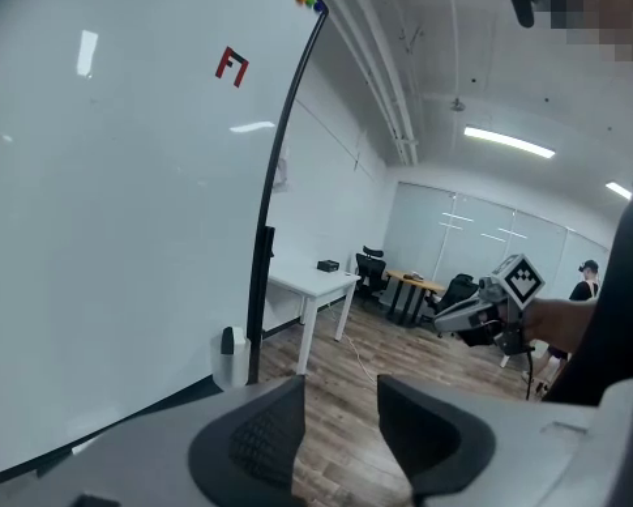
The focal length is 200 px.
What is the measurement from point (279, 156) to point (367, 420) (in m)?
1.607

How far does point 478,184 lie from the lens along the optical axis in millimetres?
2935

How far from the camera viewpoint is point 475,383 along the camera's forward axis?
154.1 cm

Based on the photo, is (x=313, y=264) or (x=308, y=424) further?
(x=313, y=264)

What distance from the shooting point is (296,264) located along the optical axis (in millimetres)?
2033

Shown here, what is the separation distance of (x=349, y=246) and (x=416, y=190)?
190.9cm

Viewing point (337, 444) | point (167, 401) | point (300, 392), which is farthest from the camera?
point (337, 444)

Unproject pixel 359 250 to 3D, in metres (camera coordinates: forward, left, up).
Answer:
(3.551, -0.787, 0.068)

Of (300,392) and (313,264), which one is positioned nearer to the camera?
(300,392)

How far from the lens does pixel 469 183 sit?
9.929 feet

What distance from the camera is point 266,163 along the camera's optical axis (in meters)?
0.374

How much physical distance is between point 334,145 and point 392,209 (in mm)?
2127

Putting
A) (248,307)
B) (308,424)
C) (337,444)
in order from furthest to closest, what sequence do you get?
(308,424), (337,444), (248,307)

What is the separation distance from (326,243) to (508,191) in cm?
350.5

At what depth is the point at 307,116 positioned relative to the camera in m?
1.678

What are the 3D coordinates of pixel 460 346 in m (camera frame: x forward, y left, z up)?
(2.383, -2.240, -1.417)

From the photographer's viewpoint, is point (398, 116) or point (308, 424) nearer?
point (308, 424)

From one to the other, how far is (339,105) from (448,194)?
2586 millimetres

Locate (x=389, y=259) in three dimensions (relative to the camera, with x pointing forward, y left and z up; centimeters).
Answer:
(378.6, -146.6, -9.9)

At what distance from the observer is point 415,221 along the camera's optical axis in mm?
3563

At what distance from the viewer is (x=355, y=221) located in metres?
3.102

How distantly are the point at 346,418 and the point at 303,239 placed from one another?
5.513 feet

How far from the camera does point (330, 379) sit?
146.9cm
